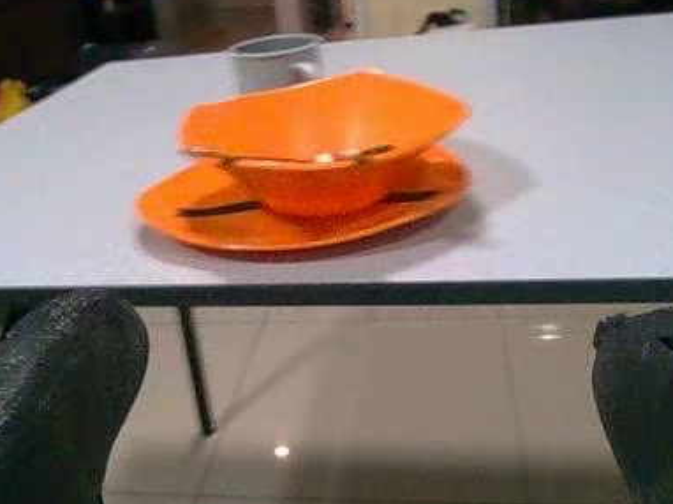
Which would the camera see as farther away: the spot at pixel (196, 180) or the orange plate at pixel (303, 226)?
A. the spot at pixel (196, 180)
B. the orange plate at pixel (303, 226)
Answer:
A
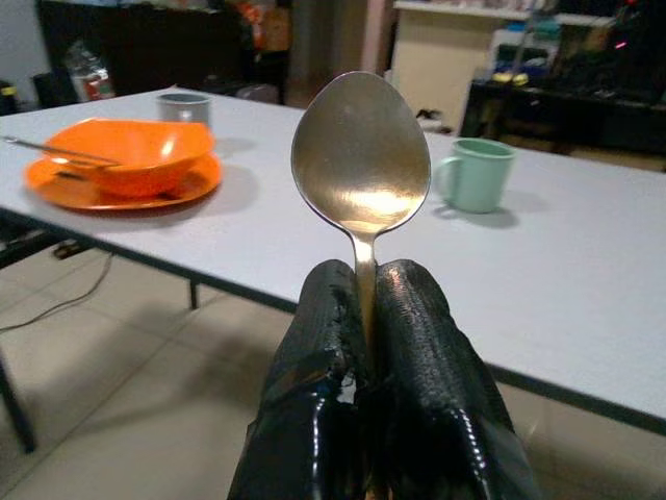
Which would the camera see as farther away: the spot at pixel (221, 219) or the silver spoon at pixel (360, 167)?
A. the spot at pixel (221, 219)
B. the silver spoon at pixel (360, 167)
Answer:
A
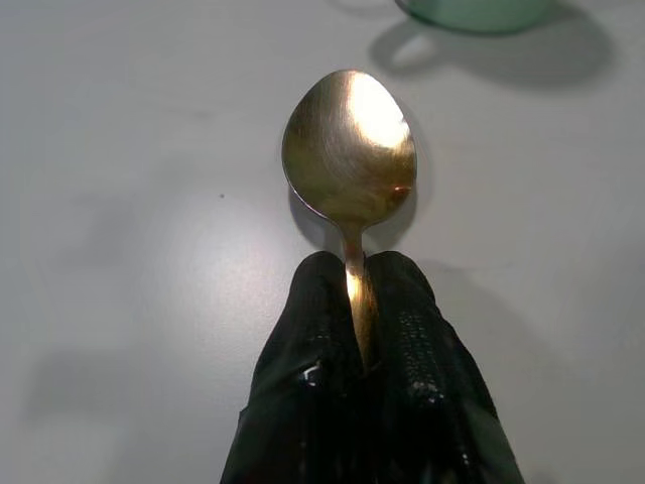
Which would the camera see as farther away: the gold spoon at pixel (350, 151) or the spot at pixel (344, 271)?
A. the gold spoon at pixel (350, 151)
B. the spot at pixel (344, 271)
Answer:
A
